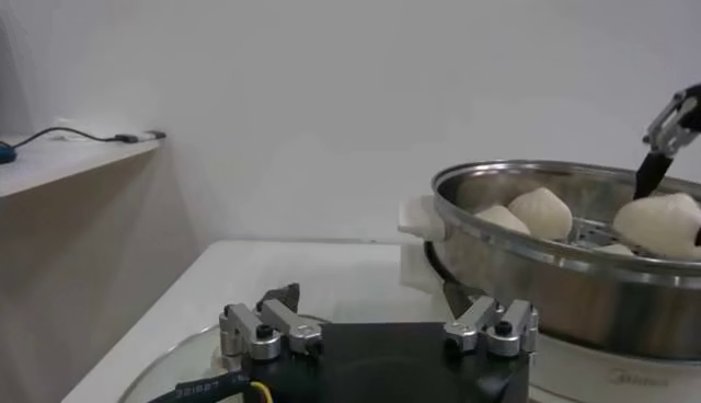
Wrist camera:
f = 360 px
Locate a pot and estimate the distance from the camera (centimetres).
[548, 256], 24.8 centimetres
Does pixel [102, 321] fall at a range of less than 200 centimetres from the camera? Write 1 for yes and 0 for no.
1
